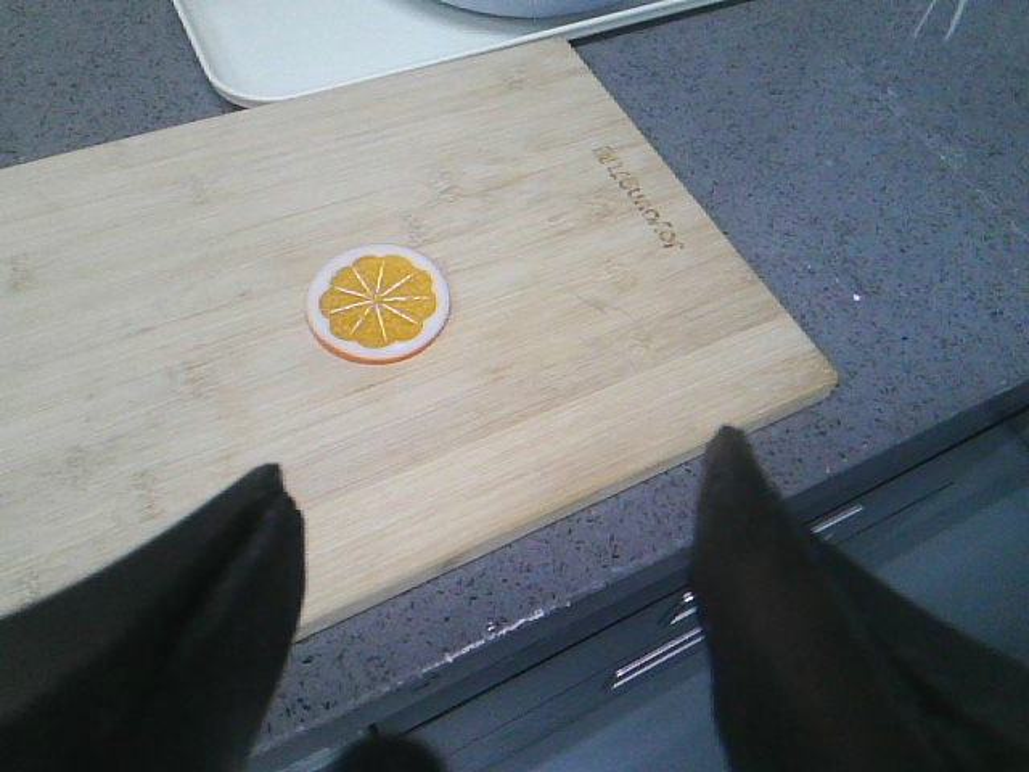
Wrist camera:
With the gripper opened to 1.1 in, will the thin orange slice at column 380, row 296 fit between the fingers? no
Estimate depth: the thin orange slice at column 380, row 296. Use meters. about 0.318 m
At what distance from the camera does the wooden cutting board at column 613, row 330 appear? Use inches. about 12.7 in
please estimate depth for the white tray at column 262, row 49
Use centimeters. about 42.0 cm
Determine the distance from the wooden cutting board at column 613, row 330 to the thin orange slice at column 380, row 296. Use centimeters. about 9.6 cm
